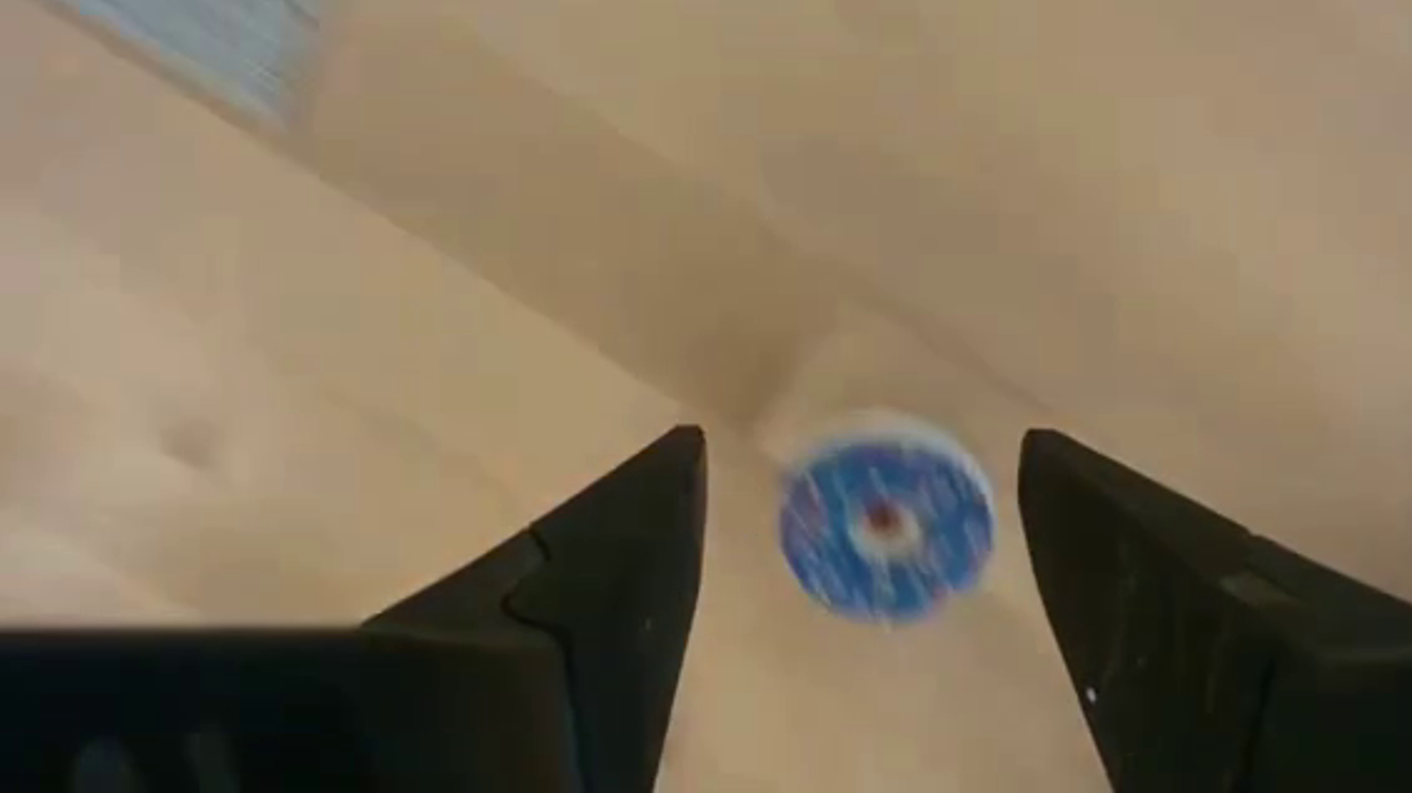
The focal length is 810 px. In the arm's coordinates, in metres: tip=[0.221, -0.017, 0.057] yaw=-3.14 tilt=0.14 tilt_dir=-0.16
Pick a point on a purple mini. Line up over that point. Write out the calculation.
Purple mini: at (889, 517)
Going straight down, the gripper lands at: (892, 324)
Gap right in the image ≈ 0.001 m
Gap up in the image ≈ -0.039 m
Image right, in the arm's axes = (cos(yaw), sin(yaw)) = (cos(-3.14), sin(-3.14)) = (-1.000, -0.002)
Image up, in the arm's axes = (-sin(yaw), cos(yaw)) = (0.002, -1.000)
Move = gap right × image right + gap up × image up = 0.001 × (-1.000, -0.002) + (-0.039) × (0.002, -1.000) = (-0.001, 0.039) m
Goal = tip + move = (0.221, -0.017) + (-0.001, 0.039) = (0.220, 0.022) m
Length of the move = √((-0.001)² + 0.039²) = 0.039 m
Lined up to begin with (within 0.02 m)? 0.039 ≥ 0.02, so no
